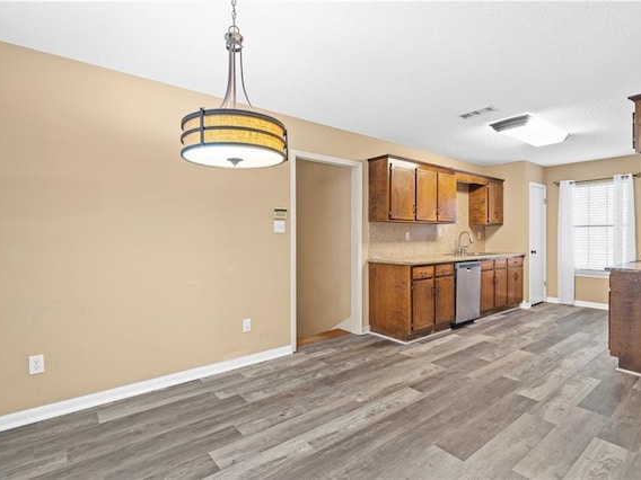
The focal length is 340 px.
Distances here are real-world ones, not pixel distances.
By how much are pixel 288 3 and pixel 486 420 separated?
2.94m

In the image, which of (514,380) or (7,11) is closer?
(7,11)

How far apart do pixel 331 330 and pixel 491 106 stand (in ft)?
10.8

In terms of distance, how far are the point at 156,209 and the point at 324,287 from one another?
2.72 m

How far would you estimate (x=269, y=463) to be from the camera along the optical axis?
1.91m

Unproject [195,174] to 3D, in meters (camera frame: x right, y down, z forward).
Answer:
(-1.12, -0.59, 3.03)

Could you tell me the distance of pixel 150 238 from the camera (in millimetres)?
2799

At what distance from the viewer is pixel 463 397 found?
2.69 m

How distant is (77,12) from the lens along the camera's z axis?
1992 mm

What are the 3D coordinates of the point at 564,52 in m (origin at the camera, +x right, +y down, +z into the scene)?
(1.73, -1.33, 2.44)

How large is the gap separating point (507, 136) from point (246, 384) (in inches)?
169

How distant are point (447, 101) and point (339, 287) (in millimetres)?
2611

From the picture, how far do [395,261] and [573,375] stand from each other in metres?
1.95

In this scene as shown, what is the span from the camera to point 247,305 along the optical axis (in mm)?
3364

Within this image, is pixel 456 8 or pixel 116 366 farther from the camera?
pixel 116 366

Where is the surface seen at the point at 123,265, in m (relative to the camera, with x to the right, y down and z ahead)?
(-1.57, 0.20, 2.67)

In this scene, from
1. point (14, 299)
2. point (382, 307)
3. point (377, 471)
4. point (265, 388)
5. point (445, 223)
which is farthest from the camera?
point (445, 223)

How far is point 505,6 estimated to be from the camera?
1.96m

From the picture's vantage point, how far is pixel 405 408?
8.26 ft

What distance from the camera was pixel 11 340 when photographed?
225 cm

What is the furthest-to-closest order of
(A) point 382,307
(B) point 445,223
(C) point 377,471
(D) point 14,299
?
(B) point 445,223, (A) point 382,307, (D) point 14,299, (C) point 377,471

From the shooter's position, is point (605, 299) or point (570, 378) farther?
point (605, 299)

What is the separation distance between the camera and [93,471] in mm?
1843
